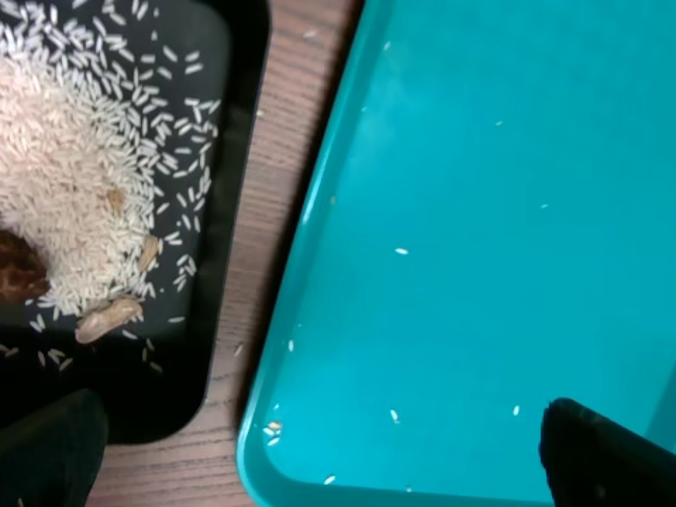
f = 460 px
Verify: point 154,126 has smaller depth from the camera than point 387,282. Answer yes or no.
yes

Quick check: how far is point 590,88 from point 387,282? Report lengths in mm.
153

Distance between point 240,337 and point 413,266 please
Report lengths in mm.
95

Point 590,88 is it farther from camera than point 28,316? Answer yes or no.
yes

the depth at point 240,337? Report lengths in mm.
223

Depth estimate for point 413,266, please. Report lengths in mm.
240

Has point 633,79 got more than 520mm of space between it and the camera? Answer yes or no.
no

